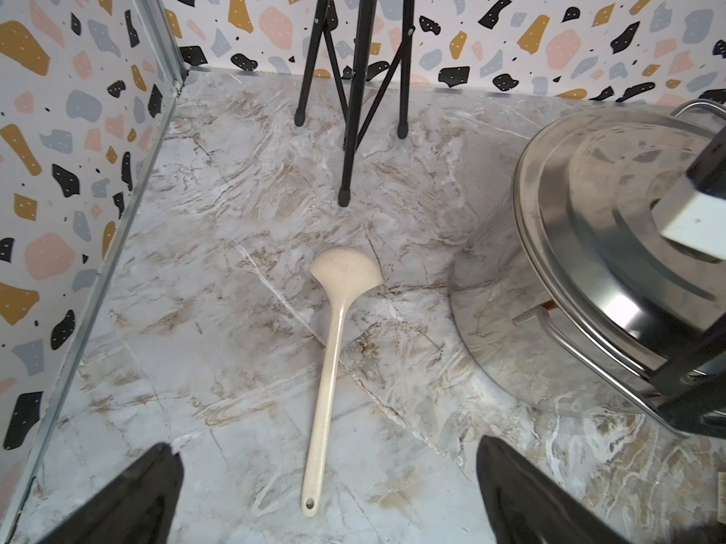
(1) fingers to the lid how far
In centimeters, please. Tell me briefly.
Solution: It's 24.3 centimetres.
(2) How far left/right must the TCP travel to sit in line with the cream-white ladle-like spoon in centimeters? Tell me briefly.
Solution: Estimate: 1.8 centimetres right.
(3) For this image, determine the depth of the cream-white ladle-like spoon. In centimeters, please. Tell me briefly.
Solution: Estimated at 35.4 centimetres.
